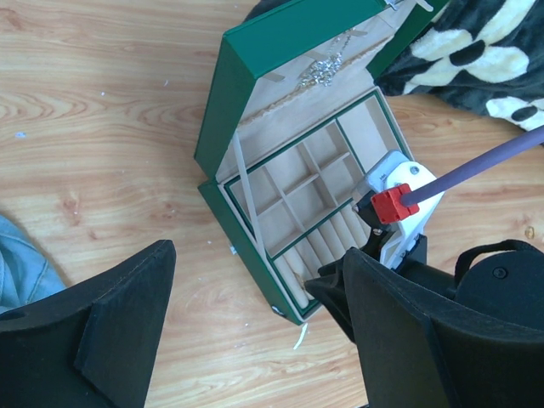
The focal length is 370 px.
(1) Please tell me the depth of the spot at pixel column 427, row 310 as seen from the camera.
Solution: 0.083 m.
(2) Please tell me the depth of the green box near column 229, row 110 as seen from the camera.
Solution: 0.229 m.
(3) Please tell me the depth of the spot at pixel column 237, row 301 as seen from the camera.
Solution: 0.408 m.
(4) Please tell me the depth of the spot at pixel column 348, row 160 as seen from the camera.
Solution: 0.416 m.
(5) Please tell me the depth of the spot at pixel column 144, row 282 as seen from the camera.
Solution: 0.111 m.
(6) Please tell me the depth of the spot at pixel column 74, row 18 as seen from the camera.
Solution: 0.348 m.
